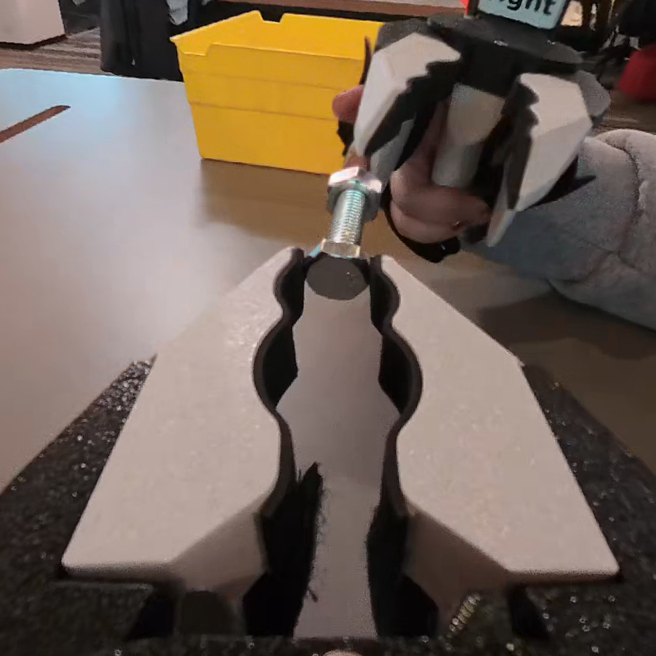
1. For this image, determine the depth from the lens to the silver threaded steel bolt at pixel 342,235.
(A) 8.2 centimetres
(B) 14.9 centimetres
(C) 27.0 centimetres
B
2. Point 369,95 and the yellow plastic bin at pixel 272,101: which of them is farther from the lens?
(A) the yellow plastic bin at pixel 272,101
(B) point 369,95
A
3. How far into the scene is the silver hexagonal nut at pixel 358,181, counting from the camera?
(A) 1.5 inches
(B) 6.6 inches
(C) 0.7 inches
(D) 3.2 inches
B
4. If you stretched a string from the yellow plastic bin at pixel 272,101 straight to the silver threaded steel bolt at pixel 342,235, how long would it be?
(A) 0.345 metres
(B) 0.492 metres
A
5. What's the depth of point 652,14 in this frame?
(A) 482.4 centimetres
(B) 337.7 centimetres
B
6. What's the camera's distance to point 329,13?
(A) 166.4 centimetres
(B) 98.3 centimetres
A
